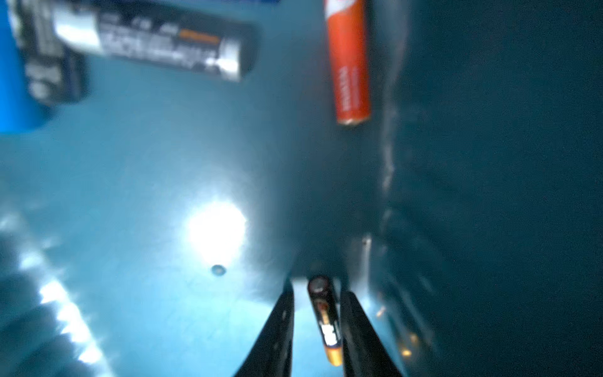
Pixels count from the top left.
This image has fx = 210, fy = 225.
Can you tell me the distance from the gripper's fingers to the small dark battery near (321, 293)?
The gap is 10mm.

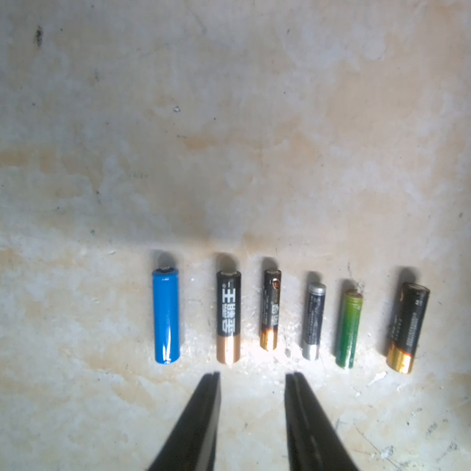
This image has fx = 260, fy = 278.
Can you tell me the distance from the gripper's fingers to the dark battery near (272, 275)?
The gap is 58mm.

